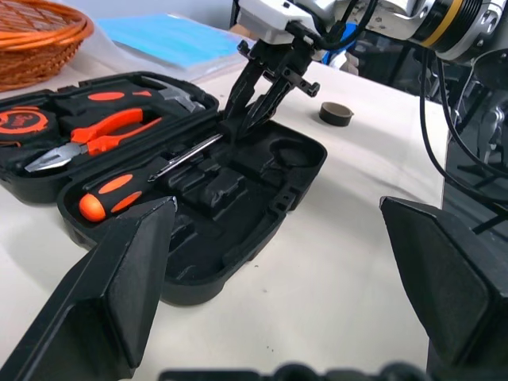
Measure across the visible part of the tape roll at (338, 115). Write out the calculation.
Real size: about 4.8 cm
Edges: (319, 109), (350, 119)
Size in the image = sqrt((350 - 319)^2 + (119 - 109)^2) = 33 px
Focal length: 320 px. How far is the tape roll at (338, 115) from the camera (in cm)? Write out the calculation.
Distance = focal length * real size / size in the image = 320 * 4.8 / 33 = 46.5 cm
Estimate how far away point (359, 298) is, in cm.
22.9
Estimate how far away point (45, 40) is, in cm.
33.7
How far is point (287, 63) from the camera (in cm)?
28.4
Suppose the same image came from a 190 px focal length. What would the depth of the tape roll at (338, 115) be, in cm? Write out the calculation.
Distance = focal length * real size / size in the image = 190 * 4.8 / 33 = 27.6 cm
